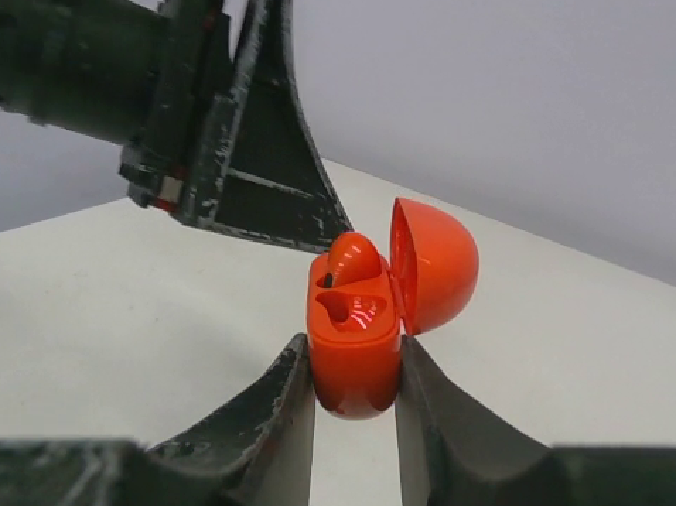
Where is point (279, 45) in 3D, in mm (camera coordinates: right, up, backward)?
(-22, 78, -213)

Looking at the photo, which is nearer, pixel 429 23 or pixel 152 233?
pixel 152 233

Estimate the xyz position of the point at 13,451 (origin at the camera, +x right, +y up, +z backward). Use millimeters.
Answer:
(-20, -12, -34)

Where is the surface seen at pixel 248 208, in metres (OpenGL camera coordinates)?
(-0.036, 0.018, -0.227)

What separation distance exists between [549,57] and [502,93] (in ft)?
0.24

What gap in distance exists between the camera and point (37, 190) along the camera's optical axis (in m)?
0.76

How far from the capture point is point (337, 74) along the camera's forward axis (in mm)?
875

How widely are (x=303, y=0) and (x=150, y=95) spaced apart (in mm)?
742

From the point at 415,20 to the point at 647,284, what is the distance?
44.3 centimetres

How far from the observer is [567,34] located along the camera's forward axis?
1.966 ft

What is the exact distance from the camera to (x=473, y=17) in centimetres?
67.7

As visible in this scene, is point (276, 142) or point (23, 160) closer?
point (276, 142)

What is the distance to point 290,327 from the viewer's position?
505 mm

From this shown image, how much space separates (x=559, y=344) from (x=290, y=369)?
431 mm

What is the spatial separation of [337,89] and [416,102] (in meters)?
0.16

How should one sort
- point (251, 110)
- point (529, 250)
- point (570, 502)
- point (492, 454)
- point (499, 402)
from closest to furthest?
point (570, 502)
point (492, 454)
point (251, 110)
point (499, 402)
point (529, 250)

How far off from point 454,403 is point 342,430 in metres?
0.32

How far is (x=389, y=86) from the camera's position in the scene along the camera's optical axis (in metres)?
0.81

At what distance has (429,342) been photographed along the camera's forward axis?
1.598 feet

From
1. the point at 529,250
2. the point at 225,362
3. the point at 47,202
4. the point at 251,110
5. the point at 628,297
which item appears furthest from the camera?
the point at 47,202

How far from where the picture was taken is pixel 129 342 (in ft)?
1.58

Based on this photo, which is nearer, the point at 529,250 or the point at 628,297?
the point at 628,297

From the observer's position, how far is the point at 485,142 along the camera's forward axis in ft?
2.36
